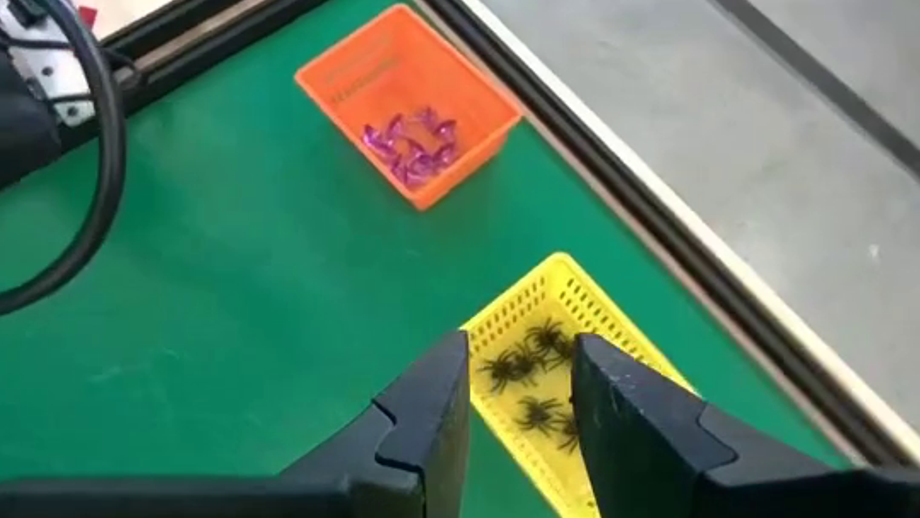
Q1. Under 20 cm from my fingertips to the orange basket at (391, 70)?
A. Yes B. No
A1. B

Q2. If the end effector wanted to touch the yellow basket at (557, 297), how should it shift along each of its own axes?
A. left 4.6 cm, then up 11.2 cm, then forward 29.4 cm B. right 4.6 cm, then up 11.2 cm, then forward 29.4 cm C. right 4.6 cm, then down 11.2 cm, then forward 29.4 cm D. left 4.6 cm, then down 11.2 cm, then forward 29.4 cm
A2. C

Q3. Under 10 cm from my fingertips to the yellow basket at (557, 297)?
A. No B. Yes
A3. A

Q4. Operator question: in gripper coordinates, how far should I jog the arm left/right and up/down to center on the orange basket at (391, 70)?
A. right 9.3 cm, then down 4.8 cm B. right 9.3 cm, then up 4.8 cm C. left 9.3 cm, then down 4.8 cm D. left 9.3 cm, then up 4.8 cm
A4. D

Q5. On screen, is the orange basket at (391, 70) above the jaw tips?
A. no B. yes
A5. B

